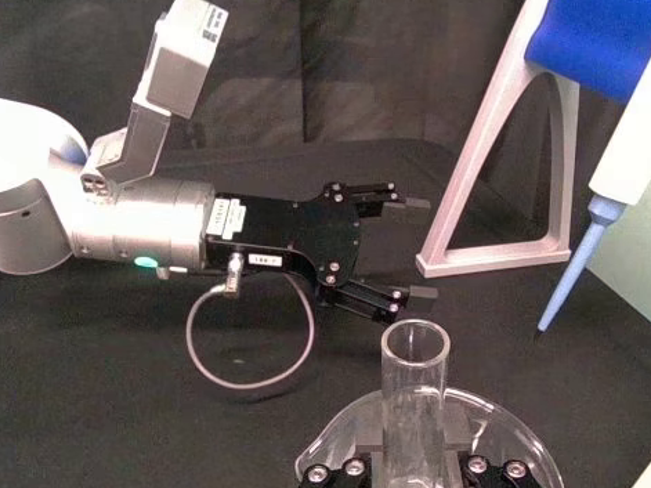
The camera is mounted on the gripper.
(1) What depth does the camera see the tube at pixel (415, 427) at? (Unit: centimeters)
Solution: 13.9
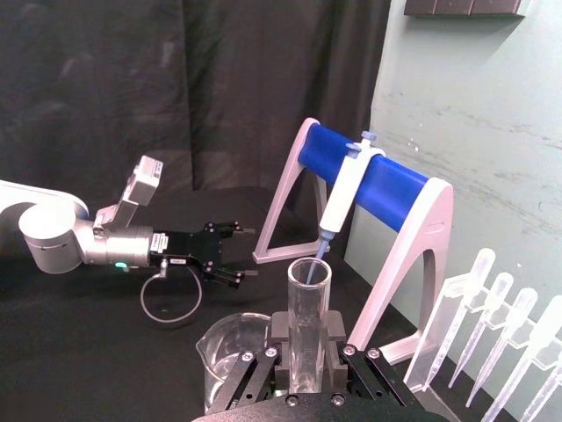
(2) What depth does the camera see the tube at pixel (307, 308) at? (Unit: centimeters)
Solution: 13.4
